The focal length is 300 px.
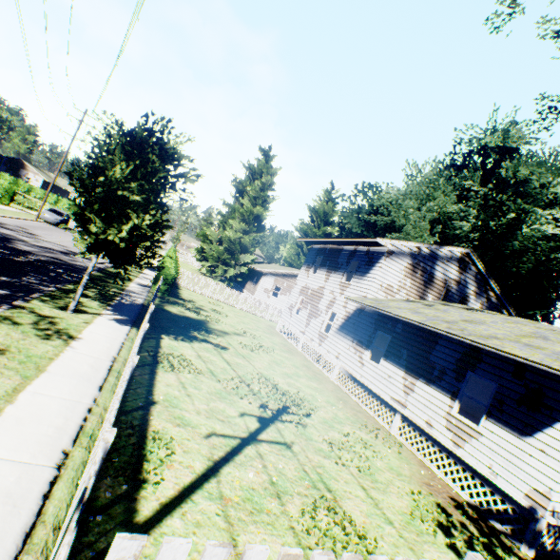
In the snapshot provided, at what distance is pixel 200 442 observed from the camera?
6.51 metres

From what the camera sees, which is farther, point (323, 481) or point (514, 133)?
point (514, 133)

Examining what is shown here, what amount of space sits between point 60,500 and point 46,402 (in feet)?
7.41

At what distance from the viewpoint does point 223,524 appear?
15.6ft

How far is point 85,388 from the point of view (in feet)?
21.3

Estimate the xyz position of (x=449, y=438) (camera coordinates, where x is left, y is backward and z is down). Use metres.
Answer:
(-5.66, -10.18, 5.29)

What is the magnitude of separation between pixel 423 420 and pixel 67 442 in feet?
36.2

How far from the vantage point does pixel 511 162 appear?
112 ft

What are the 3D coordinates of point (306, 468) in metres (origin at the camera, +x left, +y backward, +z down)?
(-0.64, -7.27, 4.46)

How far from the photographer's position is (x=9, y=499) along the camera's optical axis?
3.70 meters

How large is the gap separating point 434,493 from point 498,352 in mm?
4457

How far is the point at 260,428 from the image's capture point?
8.20 metres

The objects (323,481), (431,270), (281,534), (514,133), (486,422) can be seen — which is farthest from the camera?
(514,133)

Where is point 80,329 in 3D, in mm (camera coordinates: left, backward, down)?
(6015, -9255, 1488)

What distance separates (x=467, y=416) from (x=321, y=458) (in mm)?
14001

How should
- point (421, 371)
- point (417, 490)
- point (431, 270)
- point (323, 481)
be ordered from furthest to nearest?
point (431, 270) > point (421, 371) > point (417, 490) > point (323, 481)

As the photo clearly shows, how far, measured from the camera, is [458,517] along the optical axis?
26.3 ft

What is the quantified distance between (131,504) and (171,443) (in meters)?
1.66

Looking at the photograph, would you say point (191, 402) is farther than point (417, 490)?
No

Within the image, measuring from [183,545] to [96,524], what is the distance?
116 inches

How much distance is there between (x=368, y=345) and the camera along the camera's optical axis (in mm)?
15338

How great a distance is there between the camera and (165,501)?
4.72 meters

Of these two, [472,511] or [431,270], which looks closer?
[472,511]
